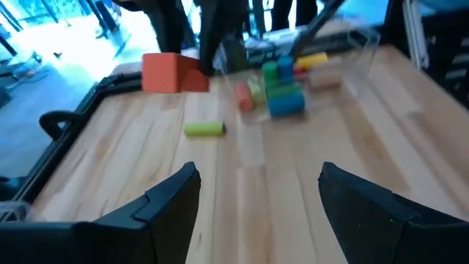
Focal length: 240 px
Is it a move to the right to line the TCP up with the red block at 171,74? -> nope
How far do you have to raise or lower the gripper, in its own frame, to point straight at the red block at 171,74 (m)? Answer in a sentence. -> The gripper's vertical error to the red block at 171,74, expressed in its own frame, is 0.037 m up.
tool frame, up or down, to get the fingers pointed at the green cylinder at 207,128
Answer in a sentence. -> In the gripper's frame, pointing straight at the green cylinder at 207,128 requires the gripper to move down.
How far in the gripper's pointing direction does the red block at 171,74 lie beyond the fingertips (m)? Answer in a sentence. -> The along-axis distance from the fingertips to the red block at 171,74 works out to 0.087 m.
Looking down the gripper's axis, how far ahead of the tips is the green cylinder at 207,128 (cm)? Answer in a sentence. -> Along the tool axis, the green cylinder at 207,128 sits beyond the tool tip by 32.0 cm.
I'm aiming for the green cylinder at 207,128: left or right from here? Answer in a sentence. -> The green cylinder at 207,128 lies to the gripper's left.
